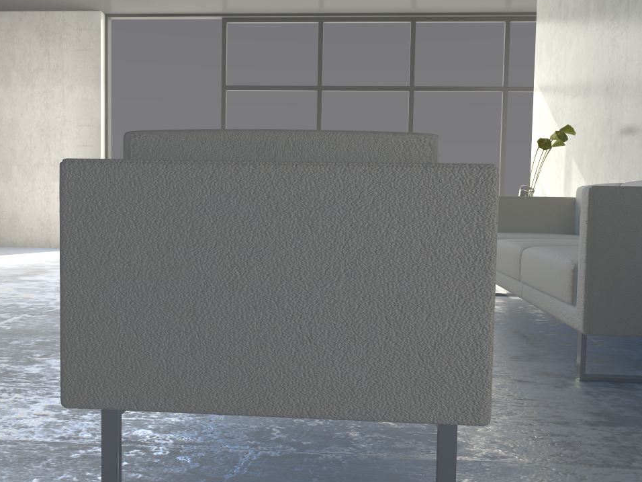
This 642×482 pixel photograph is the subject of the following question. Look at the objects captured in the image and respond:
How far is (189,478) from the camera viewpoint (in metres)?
1.13

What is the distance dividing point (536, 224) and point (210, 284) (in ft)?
9.49

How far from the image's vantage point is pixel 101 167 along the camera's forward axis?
39.8 inches

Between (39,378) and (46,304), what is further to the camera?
(46,304)

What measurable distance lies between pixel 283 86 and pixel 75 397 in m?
5.58

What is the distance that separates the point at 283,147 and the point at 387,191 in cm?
21

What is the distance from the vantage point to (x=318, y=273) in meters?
1.00

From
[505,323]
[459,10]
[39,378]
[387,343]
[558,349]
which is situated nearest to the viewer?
[387,343]

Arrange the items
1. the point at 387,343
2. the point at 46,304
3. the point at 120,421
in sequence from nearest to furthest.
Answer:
the point at 387,343
the point at 120,421
the point at 46,304

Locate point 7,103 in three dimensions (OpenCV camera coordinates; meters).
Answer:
(-3.35, -1.46, 6.31)

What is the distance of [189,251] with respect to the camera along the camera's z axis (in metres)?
1.01

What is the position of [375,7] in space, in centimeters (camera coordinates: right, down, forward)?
(54, -234, 594)

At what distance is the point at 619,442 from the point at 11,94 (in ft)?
21.8

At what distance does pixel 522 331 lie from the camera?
255 cm

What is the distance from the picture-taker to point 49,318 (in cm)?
260

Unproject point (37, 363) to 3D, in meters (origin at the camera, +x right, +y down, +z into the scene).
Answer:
(-0.91, 0.39, 1.89)

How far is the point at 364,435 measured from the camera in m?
1.36

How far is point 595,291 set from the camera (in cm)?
175

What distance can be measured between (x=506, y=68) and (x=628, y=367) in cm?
477

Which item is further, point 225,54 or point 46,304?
point 225,54

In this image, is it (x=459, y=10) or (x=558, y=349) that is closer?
(x=558, y=349)

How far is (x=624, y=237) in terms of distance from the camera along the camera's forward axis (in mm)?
1739

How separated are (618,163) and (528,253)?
1554 millimetres
